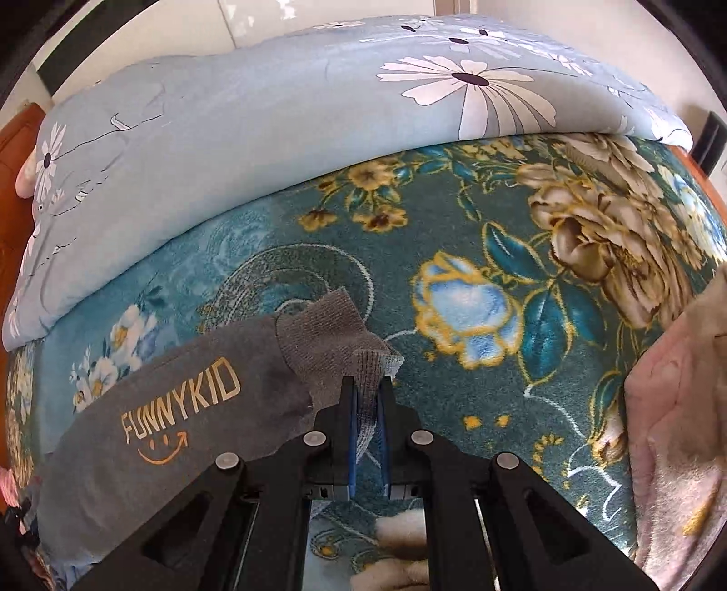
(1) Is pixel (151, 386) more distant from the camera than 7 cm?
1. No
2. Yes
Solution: 2
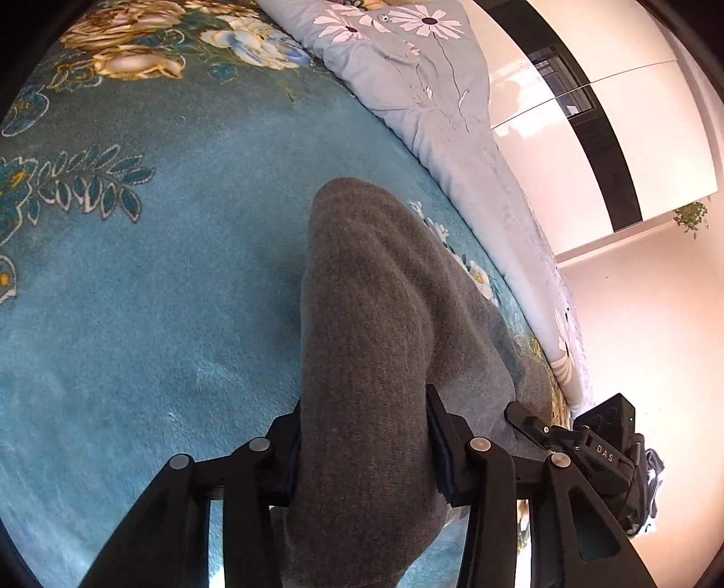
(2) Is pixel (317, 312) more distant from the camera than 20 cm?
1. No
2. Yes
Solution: 1
